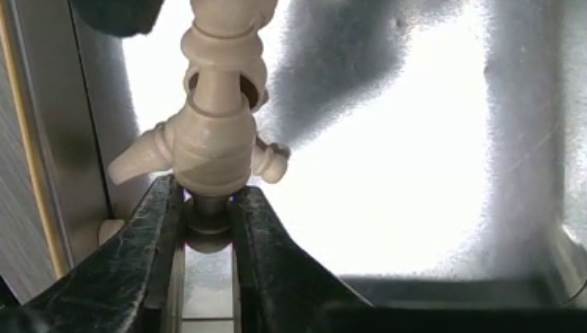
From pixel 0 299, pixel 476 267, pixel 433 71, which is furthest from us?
pixel 0 299

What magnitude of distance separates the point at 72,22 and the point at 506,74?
15.8 centimetres

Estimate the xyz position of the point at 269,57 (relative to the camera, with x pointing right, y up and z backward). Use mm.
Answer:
(-10, 40, -248)

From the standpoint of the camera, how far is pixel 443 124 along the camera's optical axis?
0.826 feet

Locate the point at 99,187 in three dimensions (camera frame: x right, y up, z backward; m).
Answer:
(-0.078, -0.008, -0.267)

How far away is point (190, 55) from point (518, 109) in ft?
0.53

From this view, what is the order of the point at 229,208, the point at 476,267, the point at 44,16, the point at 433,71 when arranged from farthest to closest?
1. the point at 476,267
2. the point at 433,71
3. the point at 44,16
4. the point at 229,208

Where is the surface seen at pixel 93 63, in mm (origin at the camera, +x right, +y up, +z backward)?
(-77, 39, -253)

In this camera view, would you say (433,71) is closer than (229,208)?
No

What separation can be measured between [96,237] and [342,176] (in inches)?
3.87

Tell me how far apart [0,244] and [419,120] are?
0.19 metres

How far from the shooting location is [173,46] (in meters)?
0.25

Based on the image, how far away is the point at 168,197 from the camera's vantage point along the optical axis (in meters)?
0.13

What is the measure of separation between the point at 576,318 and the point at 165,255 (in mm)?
72

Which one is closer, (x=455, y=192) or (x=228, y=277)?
(x=455, y=192)

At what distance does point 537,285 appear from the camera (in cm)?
27.1

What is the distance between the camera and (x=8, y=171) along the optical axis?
27.8 centimetres

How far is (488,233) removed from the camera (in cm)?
26.5

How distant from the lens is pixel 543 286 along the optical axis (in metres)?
0.27

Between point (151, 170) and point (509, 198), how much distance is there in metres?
0.13

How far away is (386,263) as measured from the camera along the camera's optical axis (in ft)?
0.90

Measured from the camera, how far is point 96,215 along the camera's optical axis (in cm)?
26.3

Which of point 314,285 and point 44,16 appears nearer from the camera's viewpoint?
point 314,285
